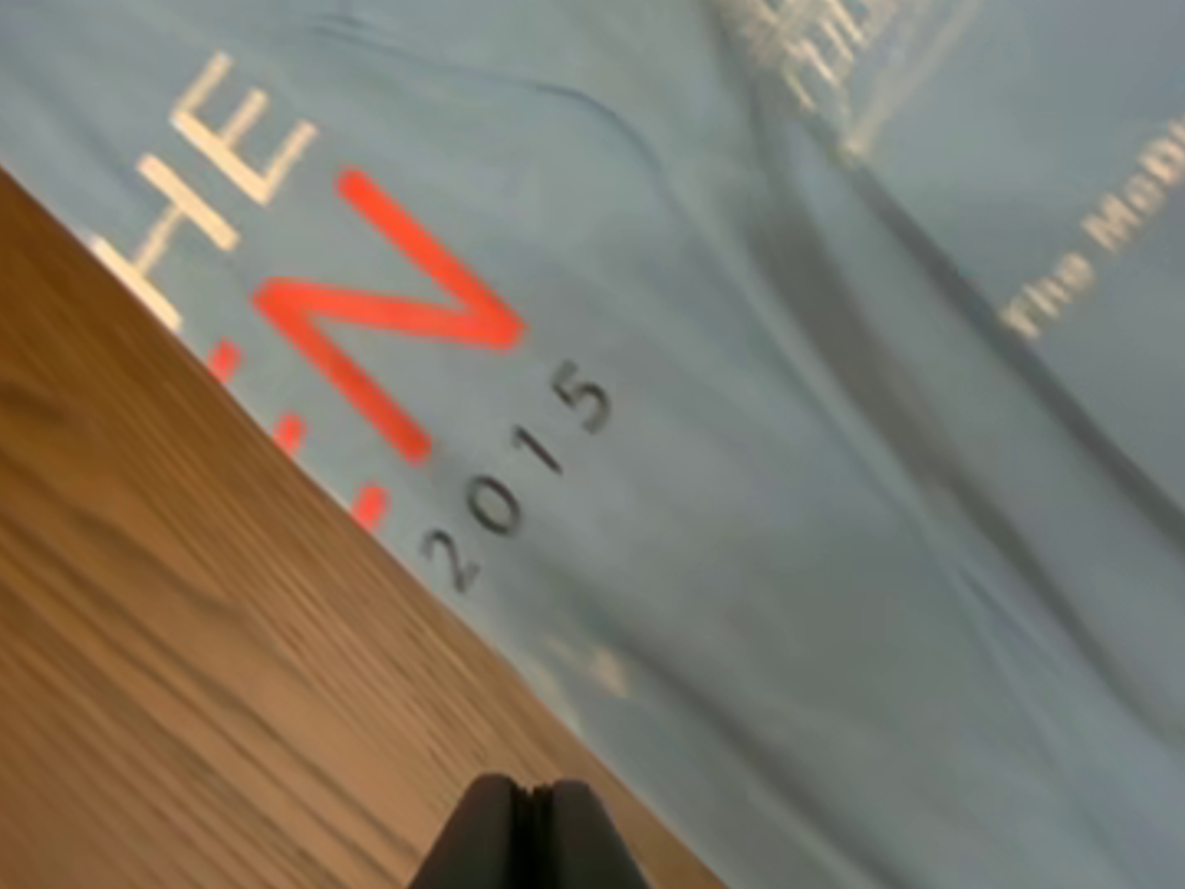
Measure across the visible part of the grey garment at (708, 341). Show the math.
Actual size ≈ 12.4 cm
Endpoints: (460, 613), (854, 183)
Size in the image = sqrt((854 - 460)^2 + (613 - 183)^2) = 583 px
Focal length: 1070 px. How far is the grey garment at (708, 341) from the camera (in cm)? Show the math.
Distance from the camera = focal length * actual size / size in the image = 1070 * 12.4 / 583 = 22.8 cm
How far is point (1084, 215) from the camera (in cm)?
20.0
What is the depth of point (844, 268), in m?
0.21
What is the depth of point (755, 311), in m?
0.22
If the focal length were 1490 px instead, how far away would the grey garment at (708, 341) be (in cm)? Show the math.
Distance from the camera = focal length * actual size / size in the image = 1490 * 12.4 / 583 = 31.7 cm
